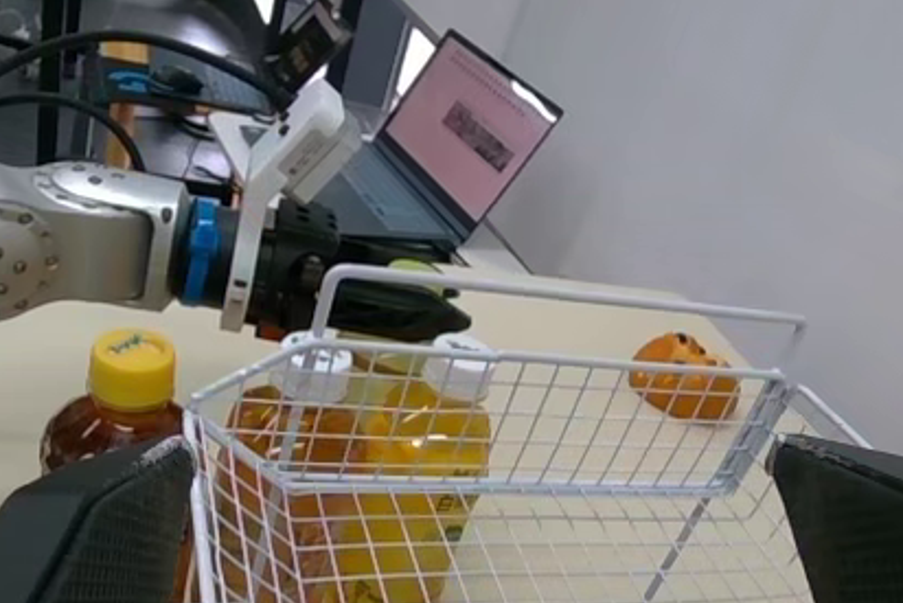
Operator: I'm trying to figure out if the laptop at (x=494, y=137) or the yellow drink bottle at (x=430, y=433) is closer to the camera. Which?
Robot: the yellow drink bottle
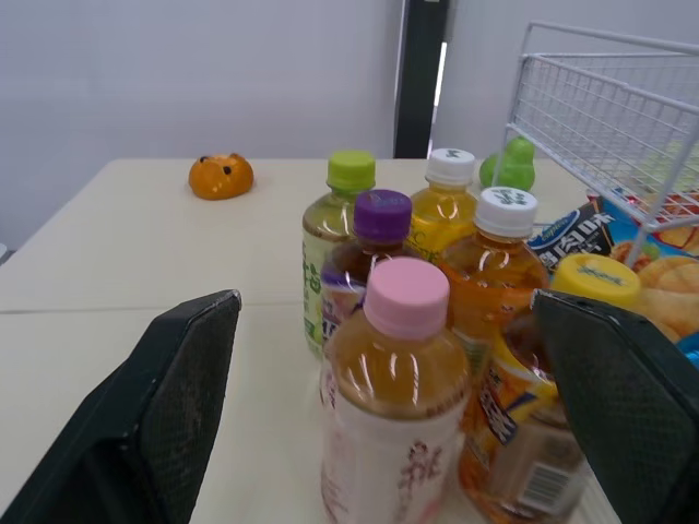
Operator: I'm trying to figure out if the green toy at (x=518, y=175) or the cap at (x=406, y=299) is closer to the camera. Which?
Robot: the cap
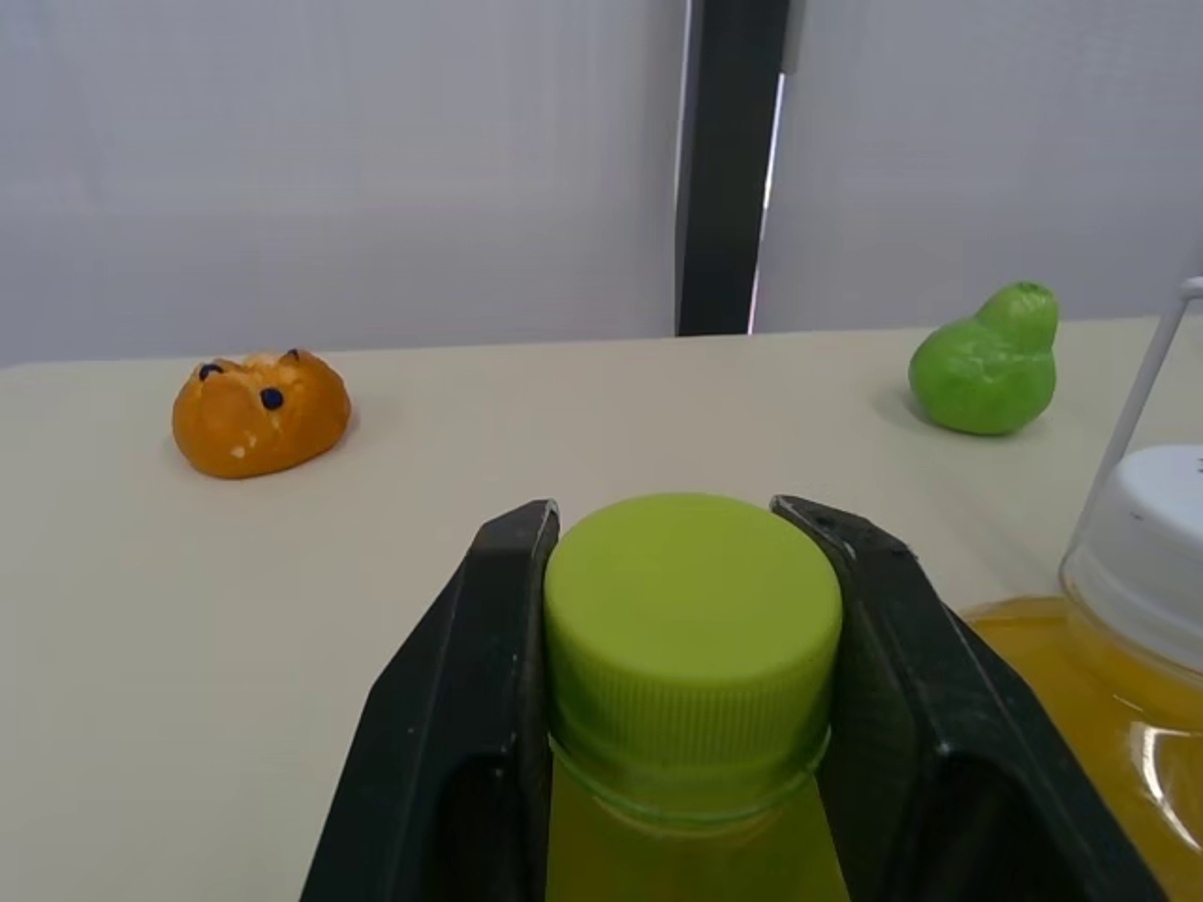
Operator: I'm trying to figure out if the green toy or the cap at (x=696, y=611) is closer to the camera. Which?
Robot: the cap
